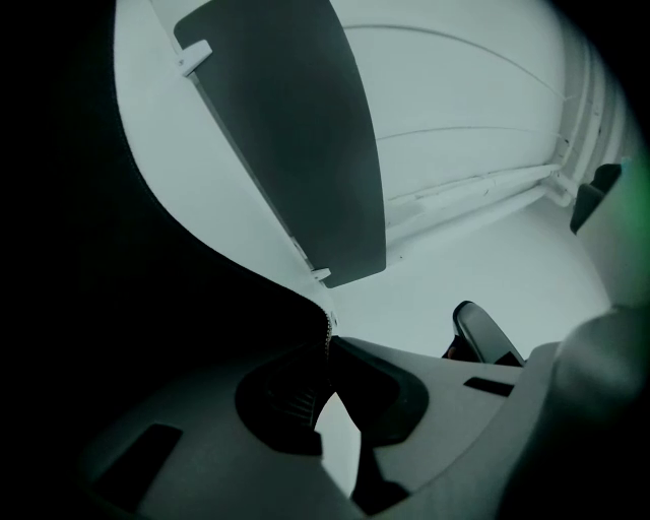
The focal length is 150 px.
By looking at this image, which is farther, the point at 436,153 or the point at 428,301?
the point at 428,301

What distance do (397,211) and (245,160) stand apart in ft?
1.33

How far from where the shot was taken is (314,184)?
11.30 inches

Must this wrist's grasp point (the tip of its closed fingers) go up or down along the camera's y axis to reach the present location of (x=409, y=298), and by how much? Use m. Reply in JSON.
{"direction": "down", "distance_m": 0.104}

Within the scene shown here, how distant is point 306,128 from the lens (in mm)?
207

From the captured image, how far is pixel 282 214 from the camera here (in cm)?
32.7

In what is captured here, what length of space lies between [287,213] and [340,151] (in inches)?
6.61

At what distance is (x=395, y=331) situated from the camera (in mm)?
569

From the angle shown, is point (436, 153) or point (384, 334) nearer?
point (436, 153)

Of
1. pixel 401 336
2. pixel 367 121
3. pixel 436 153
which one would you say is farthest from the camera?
pixel 401 336

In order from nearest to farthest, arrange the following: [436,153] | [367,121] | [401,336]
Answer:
[367,121], [436,153], [401,336]

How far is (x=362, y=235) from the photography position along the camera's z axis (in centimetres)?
41.2

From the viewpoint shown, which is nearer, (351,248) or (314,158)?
(314,158)

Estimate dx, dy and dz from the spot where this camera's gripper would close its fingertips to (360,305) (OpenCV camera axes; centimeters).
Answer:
(14.2, 13.6, 51.9)

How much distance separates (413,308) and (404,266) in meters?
0.18

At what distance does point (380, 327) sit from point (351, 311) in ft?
0.45

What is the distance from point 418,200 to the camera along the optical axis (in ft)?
1.40

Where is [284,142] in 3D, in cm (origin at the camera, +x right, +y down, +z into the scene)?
(-6.8, -20.2, 21.9)

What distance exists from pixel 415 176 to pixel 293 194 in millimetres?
408

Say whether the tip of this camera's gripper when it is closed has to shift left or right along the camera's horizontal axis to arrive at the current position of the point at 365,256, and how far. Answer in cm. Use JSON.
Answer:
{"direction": "right", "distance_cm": 12.2}

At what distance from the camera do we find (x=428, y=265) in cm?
58.6

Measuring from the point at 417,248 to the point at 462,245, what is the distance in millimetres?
244

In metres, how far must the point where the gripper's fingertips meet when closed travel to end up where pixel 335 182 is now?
0.28

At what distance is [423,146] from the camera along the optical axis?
34.6 cm

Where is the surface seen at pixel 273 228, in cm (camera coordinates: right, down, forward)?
(-10.9, -7.0, 31.2)

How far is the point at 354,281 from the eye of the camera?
0.63m

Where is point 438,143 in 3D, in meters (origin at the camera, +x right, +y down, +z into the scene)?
(0.349, -0.362, 0.338)
